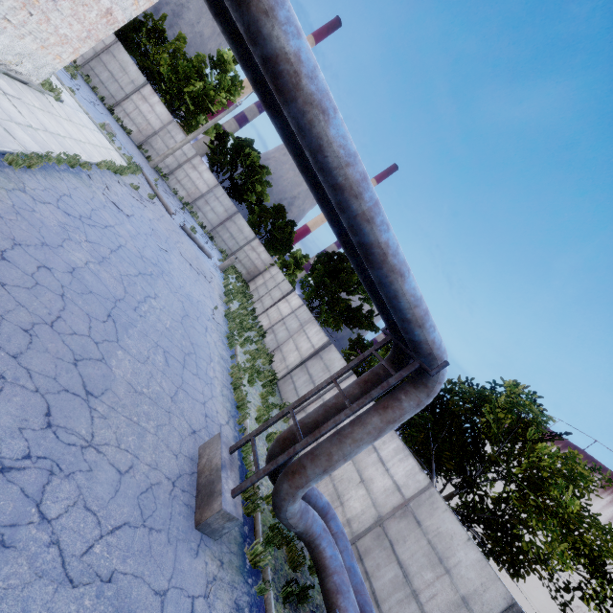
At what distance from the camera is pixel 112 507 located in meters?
4.12

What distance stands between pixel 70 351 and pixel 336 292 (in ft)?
65.9

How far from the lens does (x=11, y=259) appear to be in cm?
530

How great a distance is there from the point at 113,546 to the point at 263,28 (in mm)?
6174

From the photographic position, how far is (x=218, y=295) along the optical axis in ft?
57.8

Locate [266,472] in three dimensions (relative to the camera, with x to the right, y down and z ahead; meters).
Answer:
(-0.72, 3.00, 5.54)

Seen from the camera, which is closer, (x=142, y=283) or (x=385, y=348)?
(x=142, y=283)

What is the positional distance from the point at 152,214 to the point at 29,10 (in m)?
8.00

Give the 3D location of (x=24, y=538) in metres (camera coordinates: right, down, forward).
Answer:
(-2.85, 2.35, 3.10)

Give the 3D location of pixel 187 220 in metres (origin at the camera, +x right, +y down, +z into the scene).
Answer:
(-9.32, -6.70, 23.95)

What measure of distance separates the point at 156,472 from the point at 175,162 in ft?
90.4

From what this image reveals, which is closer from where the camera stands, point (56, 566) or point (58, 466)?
point (56, 566)

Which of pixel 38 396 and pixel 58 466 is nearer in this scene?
pixel 58 466

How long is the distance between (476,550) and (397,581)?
2.13m

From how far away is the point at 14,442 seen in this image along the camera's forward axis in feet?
11.7

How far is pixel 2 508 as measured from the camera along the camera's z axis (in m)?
3.10

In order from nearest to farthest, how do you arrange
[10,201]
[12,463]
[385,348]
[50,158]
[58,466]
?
[12,463], [58,466], [10,201], [50,158], [385,348]

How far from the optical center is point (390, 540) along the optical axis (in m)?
8.41

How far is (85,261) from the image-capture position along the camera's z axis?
24.1ft

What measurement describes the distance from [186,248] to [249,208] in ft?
60.9

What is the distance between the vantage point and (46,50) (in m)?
10.6

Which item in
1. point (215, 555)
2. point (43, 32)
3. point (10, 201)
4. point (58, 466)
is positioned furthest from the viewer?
point (43, 32)

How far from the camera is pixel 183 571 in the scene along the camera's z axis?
4469 millimetres
